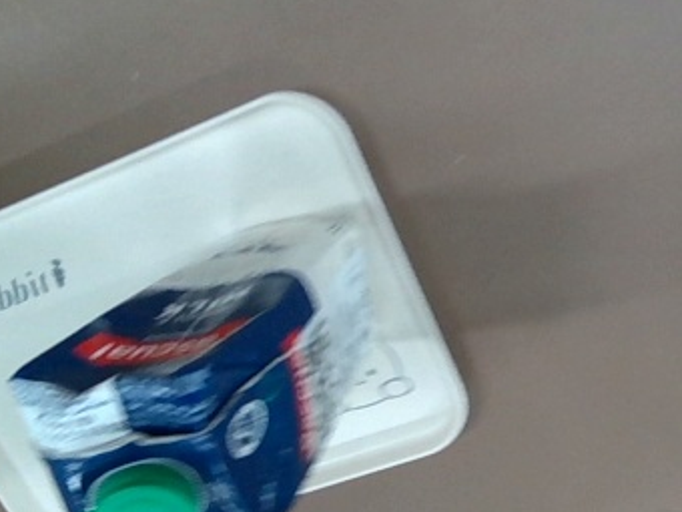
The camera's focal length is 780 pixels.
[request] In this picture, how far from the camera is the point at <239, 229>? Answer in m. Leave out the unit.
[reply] 0.423
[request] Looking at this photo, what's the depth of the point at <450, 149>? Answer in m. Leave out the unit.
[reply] 0.392
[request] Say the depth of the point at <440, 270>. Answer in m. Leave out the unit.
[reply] 0.414
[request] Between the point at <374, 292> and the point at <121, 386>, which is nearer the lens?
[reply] point at <121, 386>
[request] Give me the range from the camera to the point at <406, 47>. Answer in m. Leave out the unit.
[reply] 0.380
